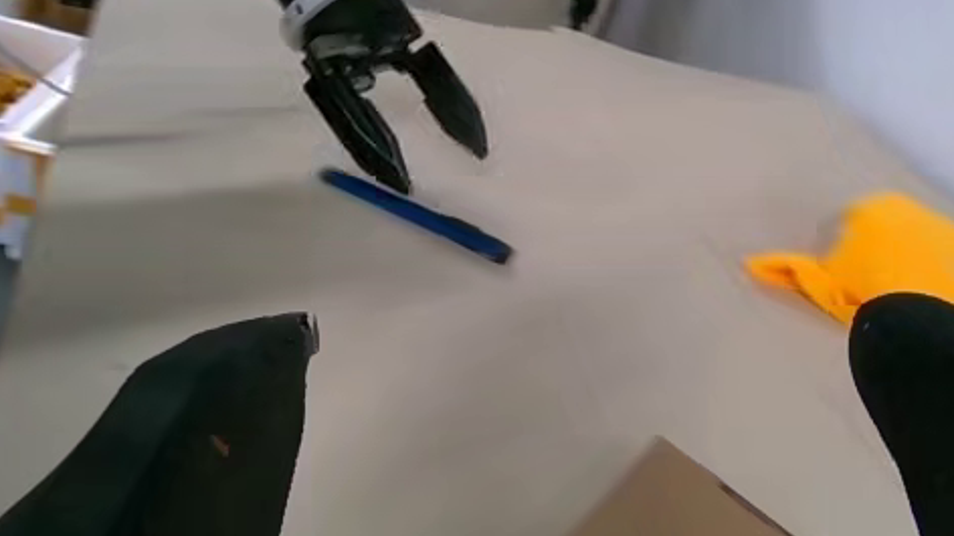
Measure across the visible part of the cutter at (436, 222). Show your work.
Real span ≈ 12.7 cm
Edges: (323, 170), (511, 256)
Apparent span = √((511 − 323)² + (256 − 170)²) = 207 px
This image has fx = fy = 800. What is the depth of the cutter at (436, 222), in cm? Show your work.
Depth = focal length × real span ÷ apparent span = 800 × 12.7 ÷ 207 = 49.1 cm
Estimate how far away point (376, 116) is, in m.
0.416
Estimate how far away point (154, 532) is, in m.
0.063
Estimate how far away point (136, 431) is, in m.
0.065
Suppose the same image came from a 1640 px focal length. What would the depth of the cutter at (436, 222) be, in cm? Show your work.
Depth = focal length × real span ÷ apparent span = 1640 × 12.7 ÷ 207 = 100.6 cm
